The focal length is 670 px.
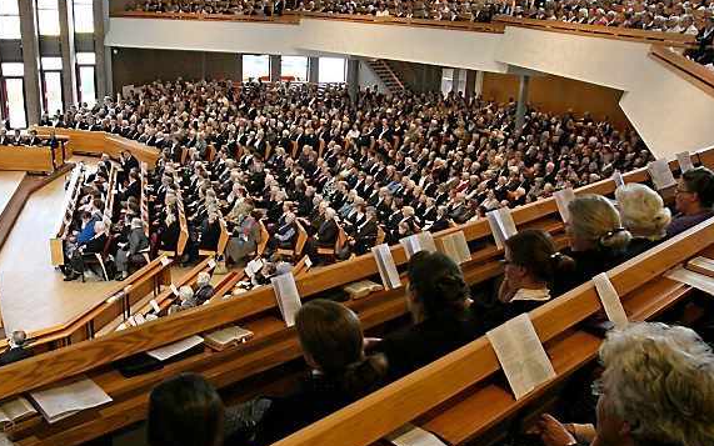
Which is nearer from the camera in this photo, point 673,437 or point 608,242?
point 673,437

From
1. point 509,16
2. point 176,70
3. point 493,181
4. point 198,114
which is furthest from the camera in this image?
point 176,70

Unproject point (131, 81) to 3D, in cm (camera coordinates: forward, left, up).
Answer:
(2195, 765, 480)

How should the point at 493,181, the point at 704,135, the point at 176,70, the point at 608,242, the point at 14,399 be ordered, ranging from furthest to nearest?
the point at 176,70 > the point at 493,181 > the point at 704,135 > the point at 608,242 > the point at 14,399

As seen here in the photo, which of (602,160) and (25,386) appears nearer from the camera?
(25,386)

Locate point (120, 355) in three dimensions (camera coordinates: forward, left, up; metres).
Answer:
(2.21, 0.80, -0.45)

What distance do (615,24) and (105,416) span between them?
10.0 meters

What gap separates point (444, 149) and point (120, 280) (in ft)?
19.9

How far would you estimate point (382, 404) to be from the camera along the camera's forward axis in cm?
183

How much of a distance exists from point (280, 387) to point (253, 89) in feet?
56.7

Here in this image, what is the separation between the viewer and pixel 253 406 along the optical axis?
2116mm

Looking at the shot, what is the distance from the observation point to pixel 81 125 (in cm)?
1607

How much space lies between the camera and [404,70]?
2095 cm

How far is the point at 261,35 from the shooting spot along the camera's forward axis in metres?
18.9

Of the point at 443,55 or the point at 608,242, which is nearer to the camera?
the point at 608,242

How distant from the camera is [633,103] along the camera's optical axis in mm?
8908

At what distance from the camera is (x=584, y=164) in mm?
9896

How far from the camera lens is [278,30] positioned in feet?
61.6

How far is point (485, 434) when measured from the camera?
216 cm

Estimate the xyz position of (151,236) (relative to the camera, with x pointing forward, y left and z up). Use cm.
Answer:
(927, 293, -20)

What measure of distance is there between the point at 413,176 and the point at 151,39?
1212 cm

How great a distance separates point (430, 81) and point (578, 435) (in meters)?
18.6

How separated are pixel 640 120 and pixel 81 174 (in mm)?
10209
